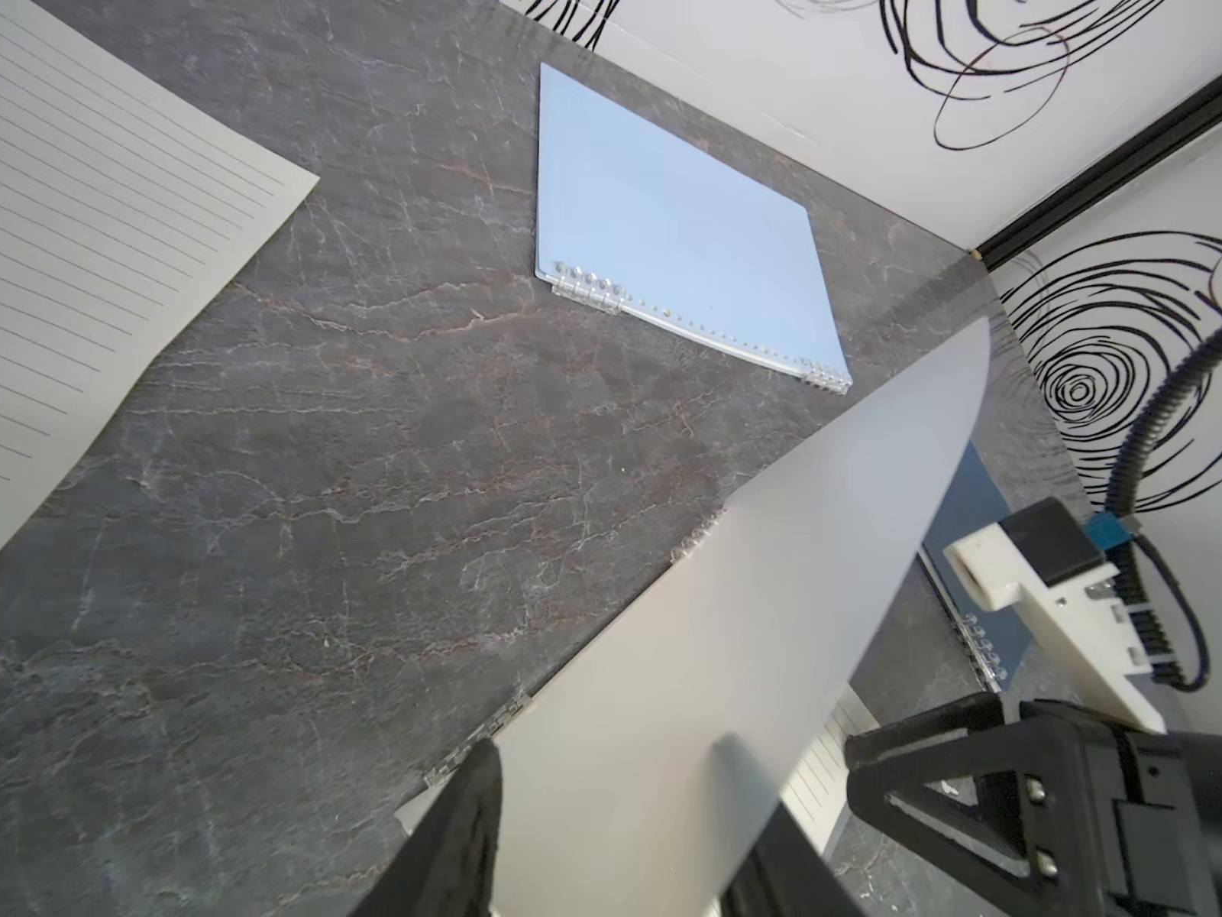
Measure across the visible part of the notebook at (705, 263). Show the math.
Physical size ≈ 26.3 cm
Edge pixels: (539, 171), (838, 337)
Size in the image = sqrt((838 - 539)^2 + (337 - 171)^2) = 342 px
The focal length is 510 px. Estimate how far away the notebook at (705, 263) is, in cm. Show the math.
Depth = focal length * physical size / size in the image = 510 * 26.3 / 342 = 39.2 cm
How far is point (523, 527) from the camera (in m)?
0.236
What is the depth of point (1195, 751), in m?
0.188
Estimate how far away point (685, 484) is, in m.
0.294
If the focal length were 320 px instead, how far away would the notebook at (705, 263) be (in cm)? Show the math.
Depth = focal length * physical size / size in the image = 320 * 26.3 / 342 = 24.6 cm
